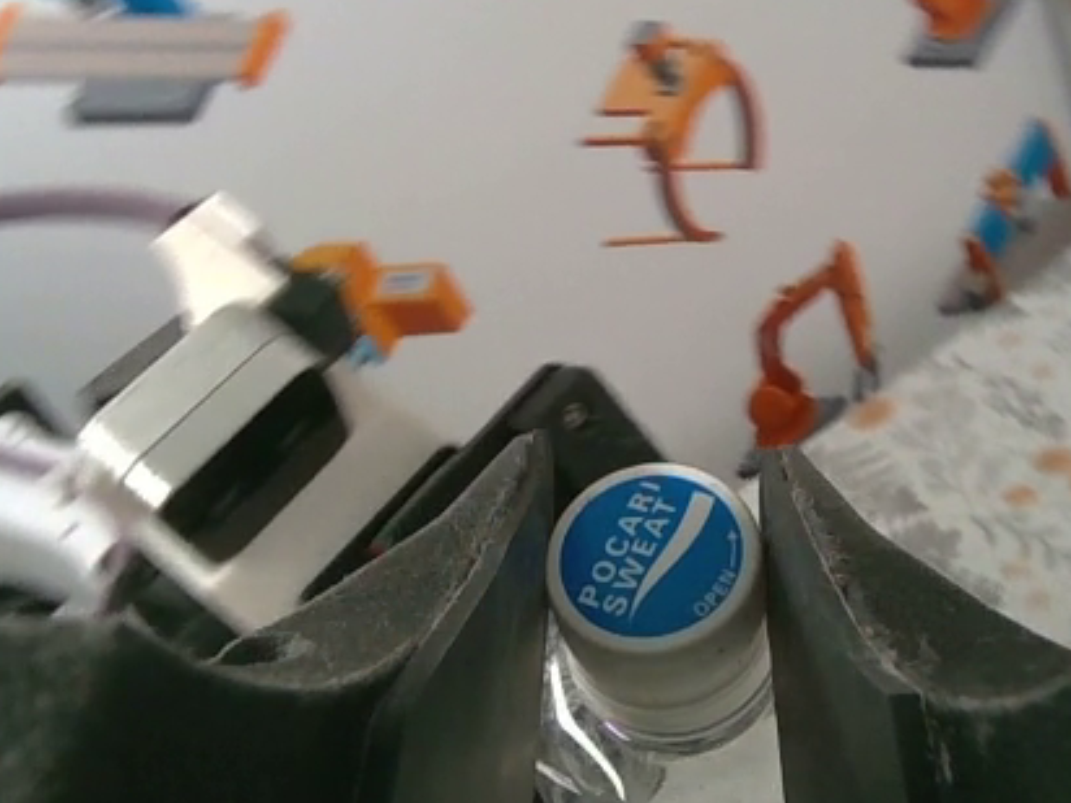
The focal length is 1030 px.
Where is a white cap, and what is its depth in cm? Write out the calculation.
Pixel: (653, 557)
Edge pixels: (648, 466), (666, 738)
Span in the image = √((666 − 648)² + (738 − 466)²) = 273 px
True span ≈ 3.6 cm
Depth = focal length × true span ÷ span in the image = 1030 × 3.6 ÷ 273 = 13.6 cm
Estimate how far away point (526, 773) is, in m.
0.118
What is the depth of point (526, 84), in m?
0.764
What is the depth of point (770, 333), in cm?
91.0
